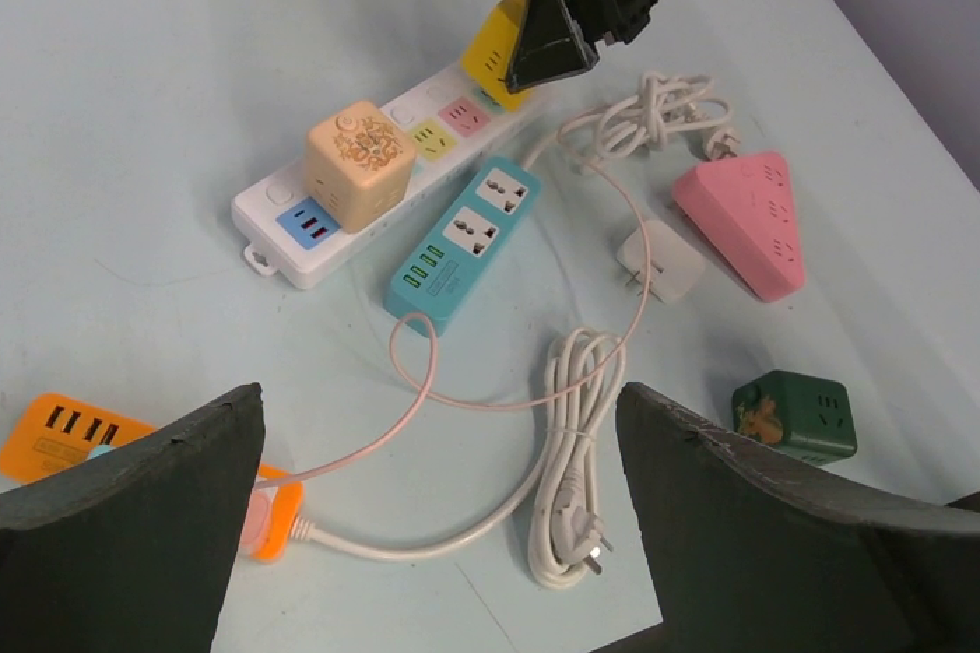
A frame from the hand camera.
If a tool sweeps the white power strip at 446,113 leftward in the camera image, does the white power strip at 446,113 get closer to the white plug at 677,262?
No
If you subtract the horizontal image position of the blue power strip at 442,269 from that of the white plug, measured from the left edge, is the result positive?
Yes
